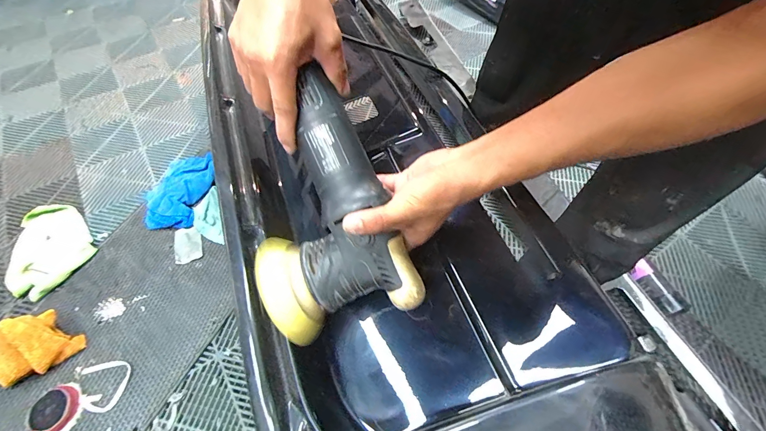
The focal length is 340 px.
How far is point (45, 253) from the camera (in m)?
0.897
